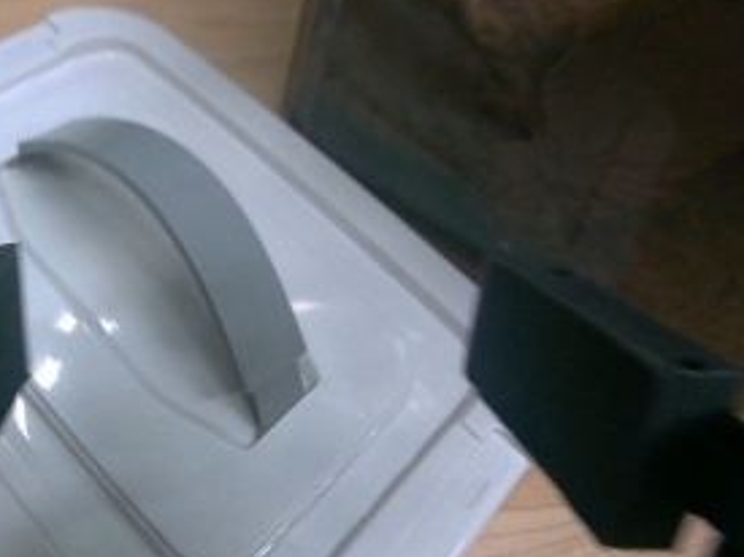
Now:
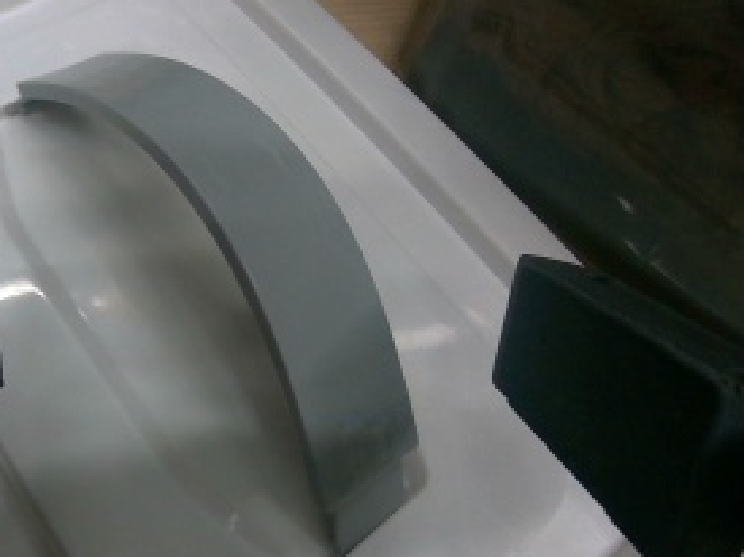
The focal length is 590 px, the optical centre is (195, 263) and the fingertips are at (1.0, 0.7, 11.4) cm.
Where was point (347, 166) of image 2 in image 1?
[252, 184]
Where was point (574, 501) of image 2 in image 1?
[422, 383]
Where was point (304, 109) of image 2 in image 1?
[219, 148]
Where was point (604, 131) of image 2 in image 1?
[415, 140]
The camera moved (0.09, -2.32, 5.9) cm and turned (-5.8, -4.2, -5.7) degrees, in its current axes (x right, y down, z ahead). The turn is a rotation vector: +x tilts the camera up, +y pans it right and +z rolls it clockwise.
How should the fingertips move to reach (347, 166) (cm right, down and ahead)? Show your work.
Same point in image 1: (252, 184)
Lens distortion: small
Corrected for the turn = (252, 184) rotated by (5.8, 4.2, 5.7) degrees = (308, 130)
Disparity in x = 308 - 347 = -39 px
Pixels from centre = 308 - 195 = 113 px
Depth = (focal length * move right - pixels from centre * move ahead) / disparity = (590 * 0.09 - 113 * 5.9) / (-39) = (53.1 - 666.7) / (-39) = -613.6 / (-39) = 15.7 cm
Right of the camera = (x - centre x) * depth / focal length = (347 - 195) * 15.7 / 590 = 4.0 cm
Down from the camera = (y - centre y) * depth / focal length = (166 - 263) * 15.7 / 590 = -2.6 cm
From the fingertips = (right, down, depth) - fingertips = (4.0, -2.6, 15.7) - (1.0, 0.7, 11.4) = (3.0, -3.3, 4.3) cm
Would the fingertips close on that exact spot? no
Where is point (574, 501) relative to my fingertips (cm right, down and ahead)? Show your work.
Same point in image 1: (422, 383)
Lens distortion: small
Corrected for the turn = (422, 383) rotated by (5.8, 4.2, 5.7) degrees = (458, 349)
Disparity in y = 349 - 501 = -152 px
Pixels from centre = 349 - 263 = 86 px
Depth = (focal length * move down - pixels from centre * move ahead) / disparity = (590 * (-2.32) - 86 * 5.9) / (-152) = (-1368.8 - 507.4) / (-152) = -1876.2 / (-152) = 12.3 cm
Right of the camera ~ 8.0 cm
Down from the camera ~ 5.1 cm
From the fingertips = (right, down, depth) - fingertips = (8.0, 5.1, 12.3) - (1.0, 0.7, 11.4) = (7.0, 4.4, 0.9) cm
Would the fingertips close on that exact spot? no
